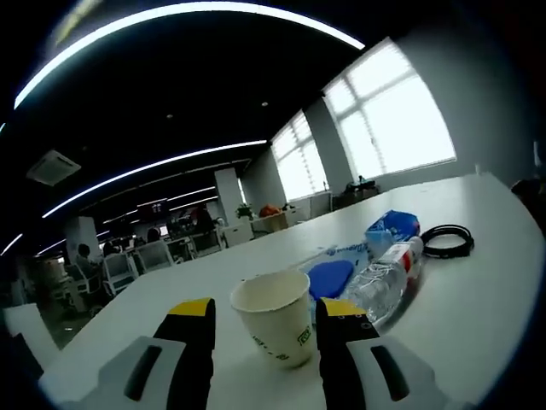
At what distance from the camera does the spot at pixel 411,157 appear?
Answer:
1848 millimeters
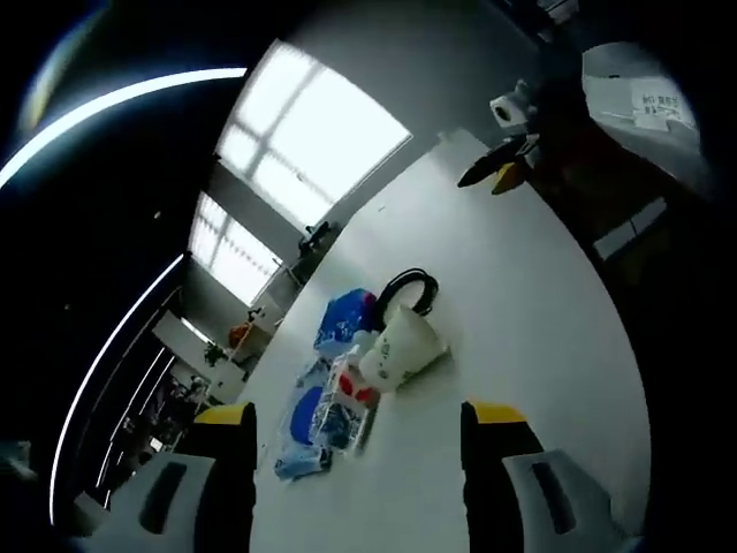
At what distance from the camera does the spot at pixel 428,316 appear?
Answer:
348 millimeters
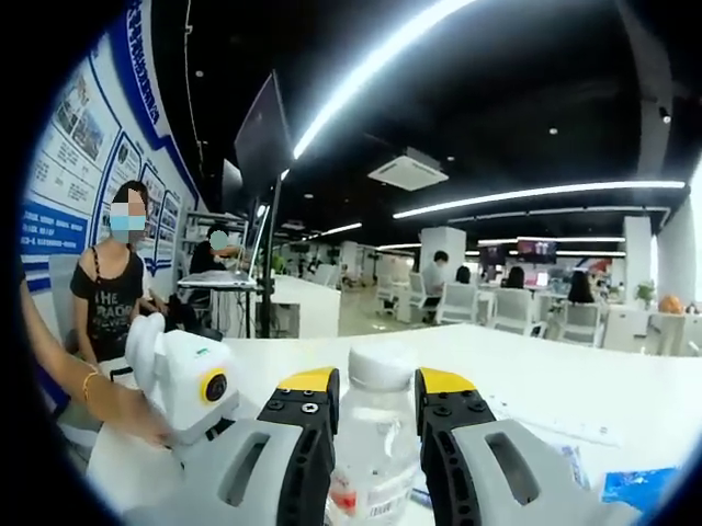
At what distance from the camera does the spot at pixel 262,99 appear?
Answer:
601 millimeters
